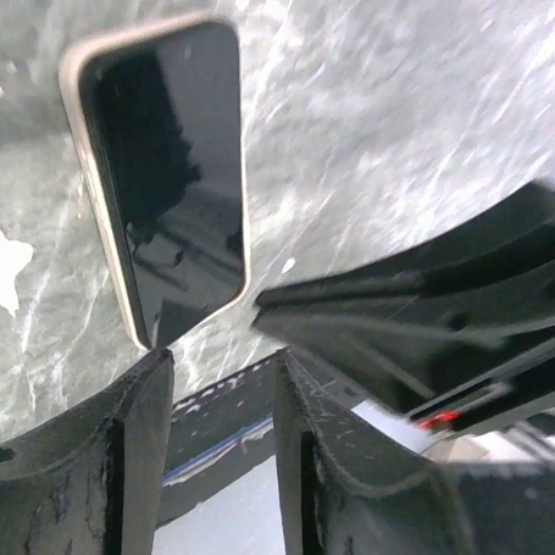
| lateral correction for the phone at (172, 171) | left |
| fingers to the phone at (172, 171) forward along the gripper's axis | 3.8 in |
